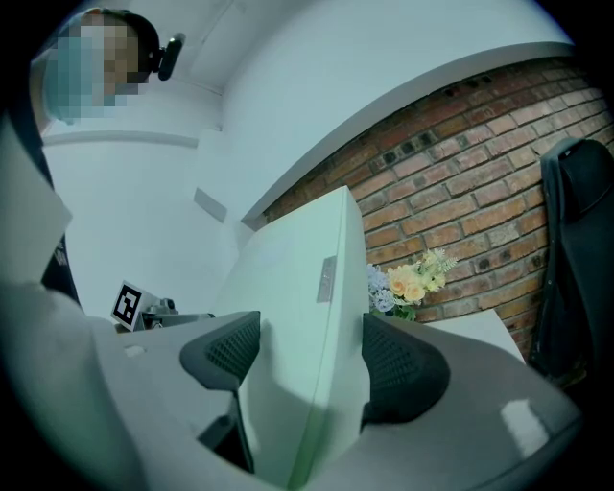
Could you estimate how far pixel column 404, row 245 is from the camera?
16.1 inches
Which one is more in the foreground, the narrow grey label strip at column 326, row 279 or pixel column 373, row 186?
The narrow grey label strip at column 326, row 279
Which is closer to the camera if you compare pixel column 212, row 248 and pixel column 383, row 300?
Pixel column 383, row 300
Along the viewing direction, how far away is pixel column 408, row 154?
14.3 inches
How far would I have to move to get from pixel column 246, row 146 to the narrow grey label strip at column 326, row 279 in a straight line?
34.4 inches
What's the distance to pixel column 246, row 146 from the camera position?
26.3 inches
